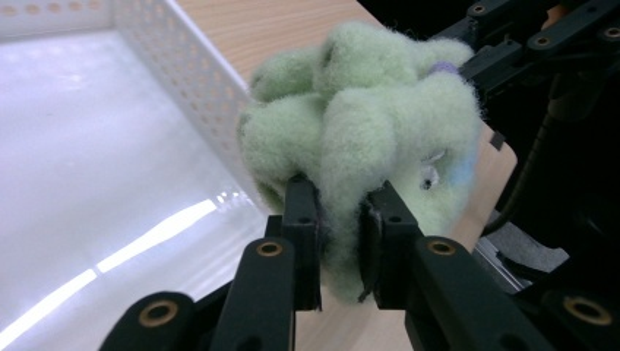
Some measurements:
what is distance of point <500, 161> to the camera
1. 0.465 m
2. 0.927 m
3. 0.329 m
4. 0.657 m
1. 0.465 m
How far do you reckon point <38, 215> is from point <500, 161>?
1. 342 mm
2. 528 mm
2. 528 mm
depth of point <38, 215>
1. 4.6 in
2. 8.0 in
2. 8.0 in
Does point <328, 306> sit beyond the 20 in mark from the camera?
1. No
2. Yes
1. No
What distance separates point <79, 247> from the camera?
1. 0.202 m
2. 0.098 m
1. 0.202 m
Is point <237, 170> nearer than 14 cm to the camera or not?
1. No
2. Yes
1. No
